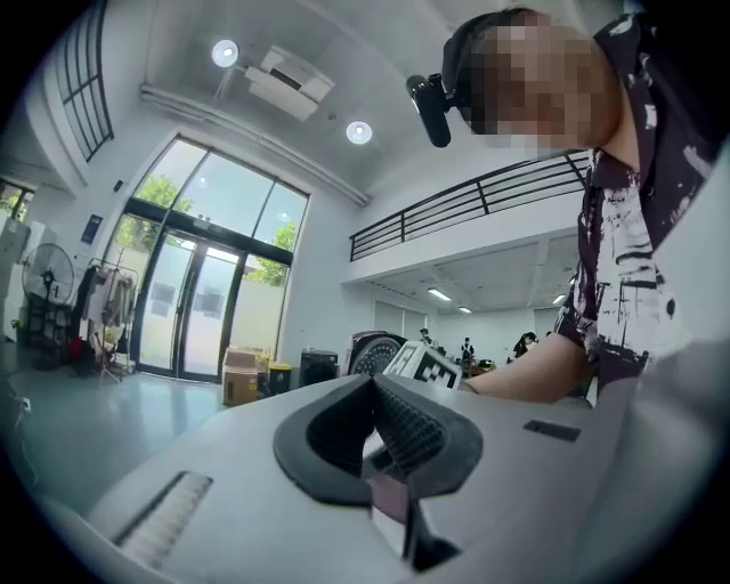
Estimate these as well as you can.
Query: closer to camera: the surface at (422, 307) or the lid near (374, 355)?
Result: The lid near (374, 355) sits closer.
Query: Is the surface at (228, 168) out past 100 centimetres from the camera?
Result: yes
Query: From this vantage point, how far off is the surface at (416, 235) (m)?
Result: Roughly 3.142 metres from the viewpoint.
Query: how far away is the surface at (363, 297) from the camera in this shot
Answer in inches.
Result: Its depth is about 182.1 inches.
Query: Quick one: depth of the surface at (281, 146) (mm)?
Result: 2893 millimetres, roughly.
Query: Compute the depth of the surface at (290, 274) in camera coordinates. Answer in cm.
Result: About 342.8 centimetres from the camera.
